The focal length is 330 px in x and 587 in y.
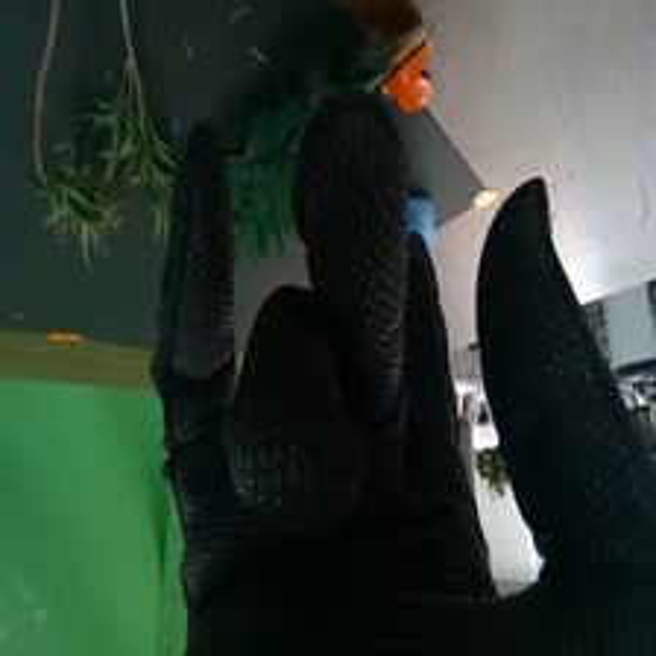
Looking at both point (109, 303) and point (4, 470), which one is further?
point (4, 470)

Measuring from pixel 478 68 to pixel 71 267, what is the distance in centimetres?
23.3

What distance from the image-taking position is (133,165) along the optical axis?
0.446 feet

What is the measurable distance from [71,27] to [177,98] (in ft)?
0.10

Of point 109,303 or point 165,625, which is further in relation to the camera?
point 165,625

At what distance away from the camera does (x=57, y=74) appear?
111 mm

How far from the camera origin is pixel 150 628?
107.0cm

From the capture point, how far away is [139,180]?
0.14 m

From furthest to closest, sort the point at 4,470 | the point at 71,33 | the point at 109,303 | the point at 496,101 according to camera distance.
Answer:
the point at 4,470 → the point at 109,303 → the point at 496,101 → the point at 71,33

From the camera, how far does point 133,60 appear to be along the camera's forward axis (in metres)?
0.11

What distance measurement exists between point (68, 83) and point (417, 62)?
0.403 ft

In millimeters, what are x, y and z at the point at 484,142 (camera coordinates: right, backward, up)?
(77, -166, 52)

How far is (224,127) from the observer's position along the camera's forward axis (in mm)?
132

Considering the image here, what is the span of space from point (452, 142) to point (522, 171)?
0.186ft

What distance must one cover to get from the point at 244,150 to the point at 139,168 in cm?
4.3

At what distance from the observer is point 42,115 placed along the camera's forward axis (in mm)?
121

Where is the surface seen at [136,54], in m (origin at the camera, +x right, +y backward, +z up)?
(-0.064, -0.108, 0.050)

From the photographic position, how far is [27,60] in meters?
0.11

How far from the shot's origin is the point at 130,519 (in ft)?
3.51

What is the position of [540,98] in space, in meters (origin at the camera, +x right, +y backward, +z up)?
(0.095, -0.149, 0.058)

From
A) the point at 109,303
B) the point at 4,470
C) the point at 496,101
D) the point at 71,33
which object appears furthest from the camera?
the point at 4,470

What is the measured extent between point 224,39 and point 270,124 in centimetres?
2.5

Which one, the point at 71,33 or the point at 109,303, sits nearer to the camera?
the point at 71,33
